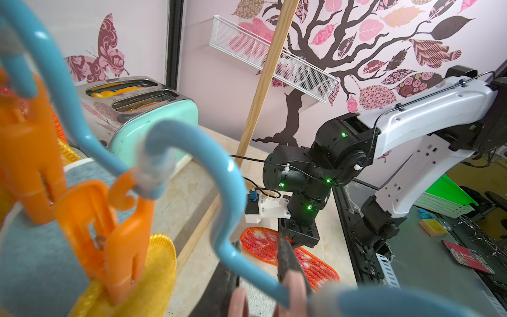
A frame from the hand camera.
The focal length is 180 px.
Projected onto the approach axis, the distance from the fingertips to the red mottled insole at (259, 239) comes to 0.234 metres.
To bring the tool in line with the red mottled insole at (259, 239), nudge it right.
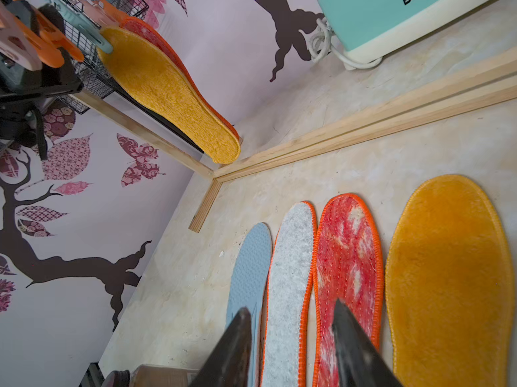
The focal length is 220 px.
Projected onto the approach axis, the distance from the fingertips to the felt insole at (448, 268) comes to 0.059 metres.
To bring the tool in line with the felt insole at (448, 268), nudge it right.
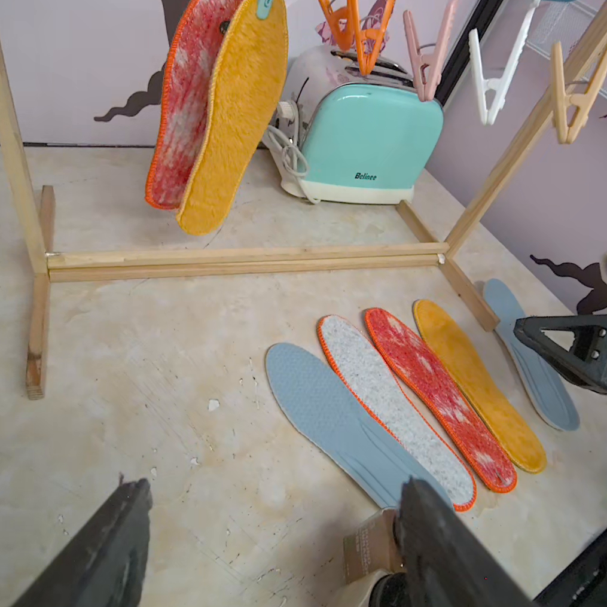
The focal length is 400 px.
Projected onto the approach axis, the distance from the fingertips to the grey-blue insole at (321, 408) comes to 0.265 metres.
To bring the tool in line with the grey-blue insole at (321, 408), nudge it right.
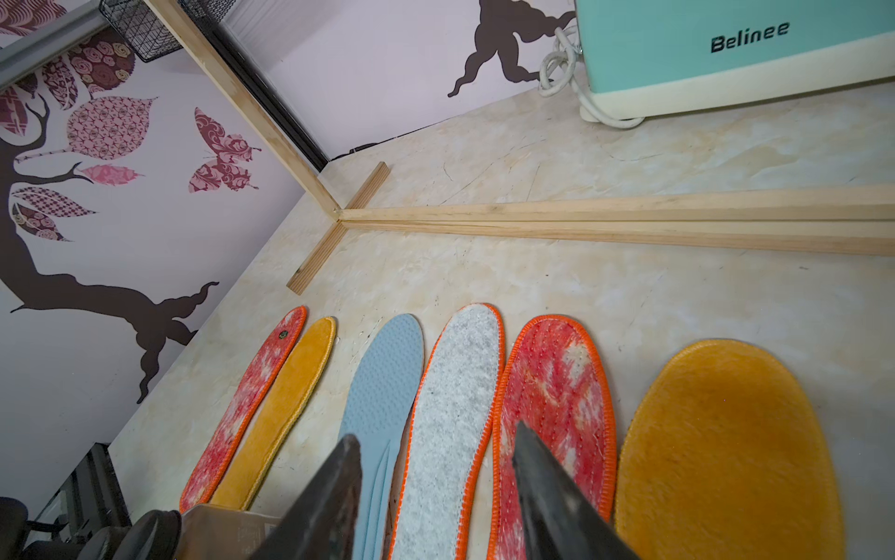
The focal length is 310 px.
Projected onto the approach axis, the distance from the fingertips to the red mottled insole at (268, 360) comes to 0.263 metres.
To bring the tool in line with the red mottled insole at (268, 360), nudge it left.
